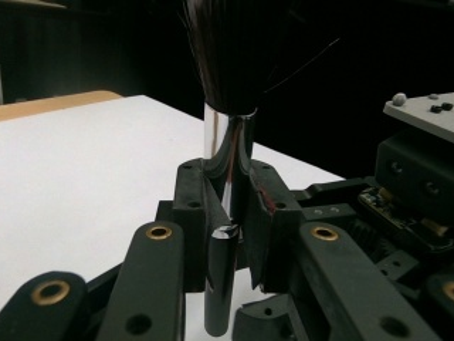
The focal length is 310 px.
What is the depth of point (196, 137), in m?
0.516
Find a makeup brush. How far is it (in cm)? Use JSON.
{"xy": [236, 27], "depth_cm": 6.5}
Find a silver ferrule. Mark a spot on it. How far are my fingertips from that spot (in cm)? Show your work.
Where the fingertips would meet: at (219, 191), depth: about 11.4 cm
Silver ferrule: at (229, 130), depth: about 8.3 cm
Ahead = object depth - fingertip depth = 8.3 - 11.4 = -3.1 cm
Right of the fingertips: about 0.0 cm
Down from the fingertips: about -1.8 cm
Distance = sqrt(ahead^2 + right^2 + down^2) = sqrt((-3.1)^2 + 0.0^2 + (-1.8)^2) = 3.6 cm
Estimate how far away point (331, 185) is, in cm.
18.9
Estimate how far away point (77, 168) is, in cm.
35.9
